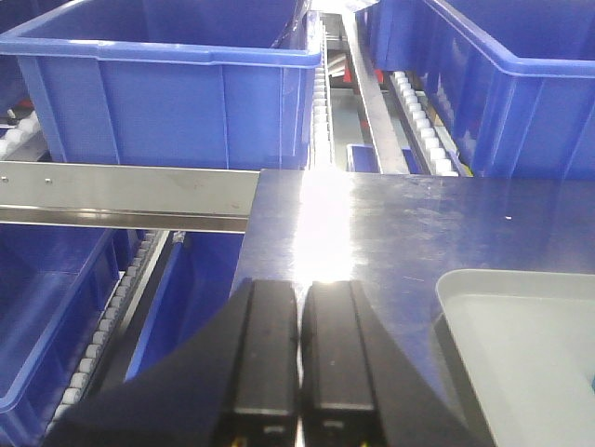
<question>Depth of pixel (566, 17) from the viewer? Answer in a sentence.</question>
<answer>From where the picture was taken, pixel (566, 17) is about 84.1 centimeters away.</answer>
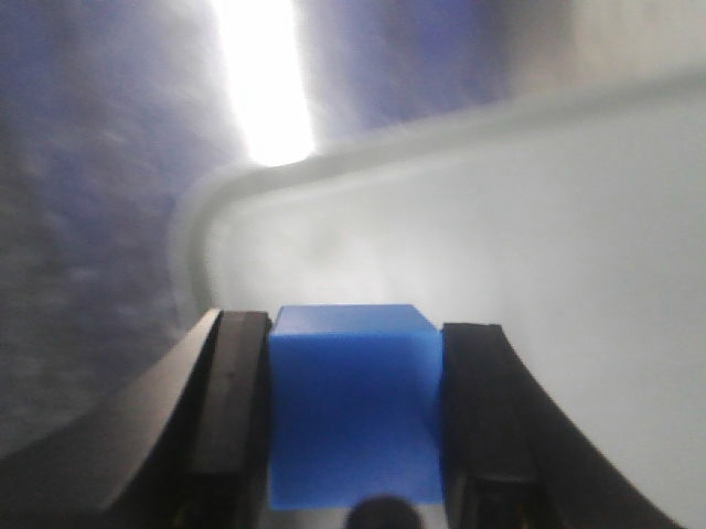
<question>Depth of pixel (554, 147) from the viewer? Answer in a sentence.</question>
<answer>From where the picture was taken, pixel (554, 147) is about 22.6 centimeters away.</answer>
